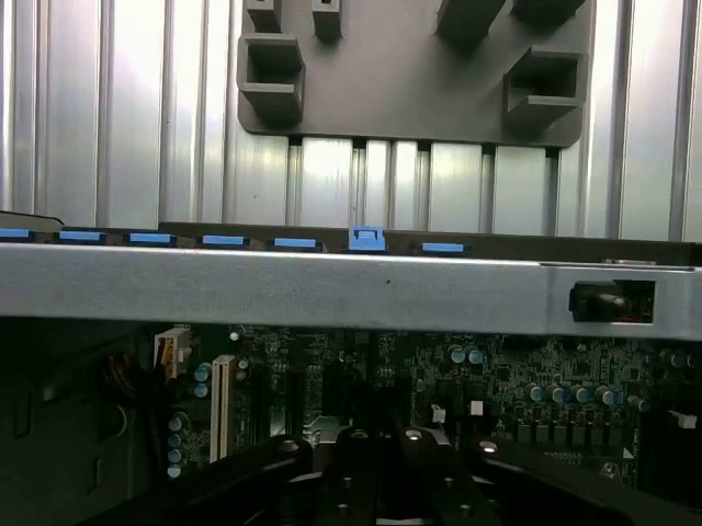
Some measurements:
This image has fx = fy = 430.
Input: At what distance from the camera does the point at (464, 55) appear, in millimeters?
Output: 264 millimeters
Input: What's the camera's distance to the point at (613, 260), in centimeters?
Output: 24.5 centimeters
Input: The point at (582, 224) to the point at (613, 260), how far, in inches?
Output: 1.3 inches
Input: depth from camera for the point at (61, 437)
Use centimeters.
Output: 17.1 centimeters
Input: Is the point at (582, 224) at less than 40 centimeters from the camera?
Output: yes
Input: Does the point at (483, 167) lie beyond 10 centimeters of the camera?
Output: yes
